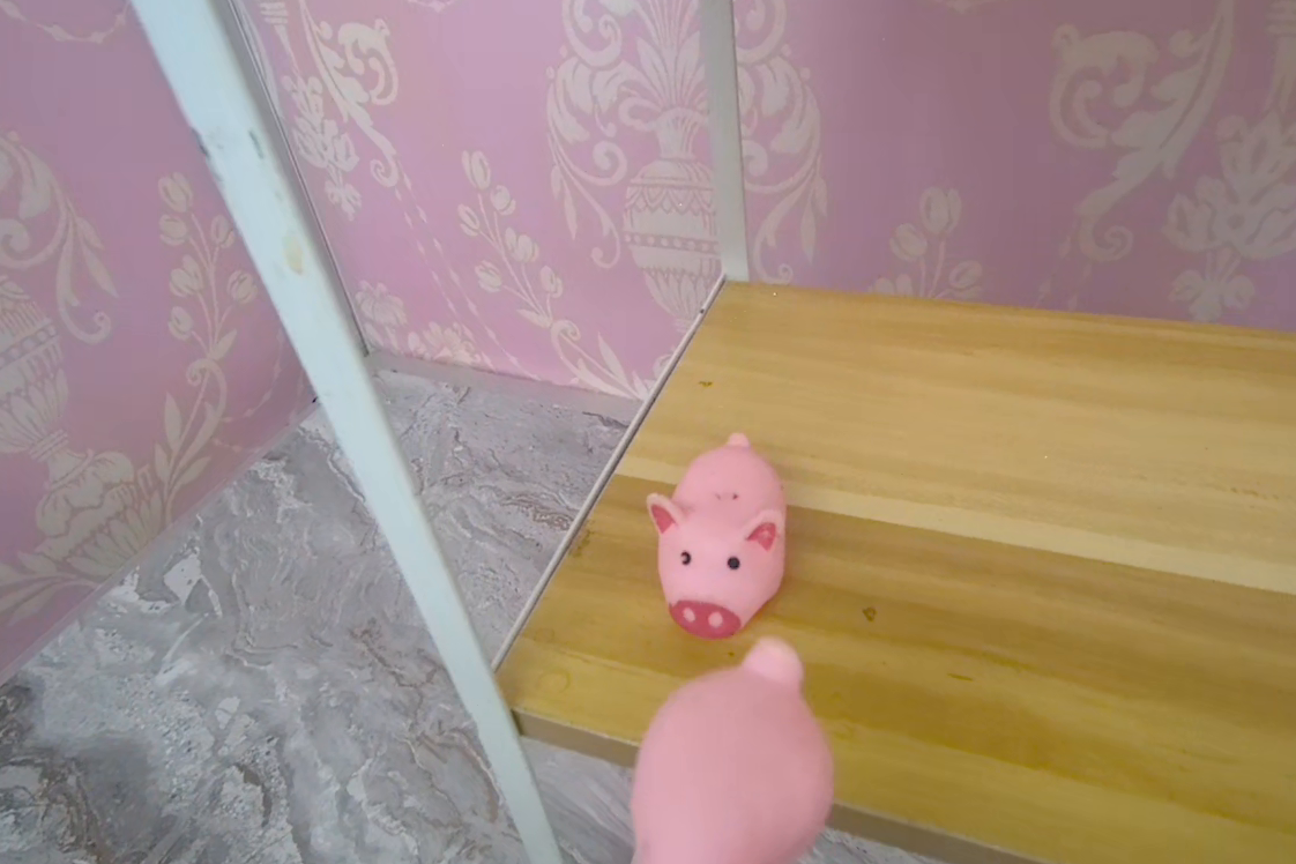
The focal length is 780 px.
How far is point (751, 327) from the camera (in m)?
0.296
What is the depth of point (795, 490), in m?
0.228
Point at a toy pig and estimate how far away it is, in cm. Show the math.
Location: (721, 531)
Edges: (707, 452), (737, 631)
Size in pixels = √((737 - 707)² + (631 - 452)²) = 181 px
True size ≈ 4.4 cm
Distance from the camera = focal length × true size / size in pixels = 780 × 4.4 / 181 = 19.0 cm
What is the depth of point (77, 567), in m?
0.515
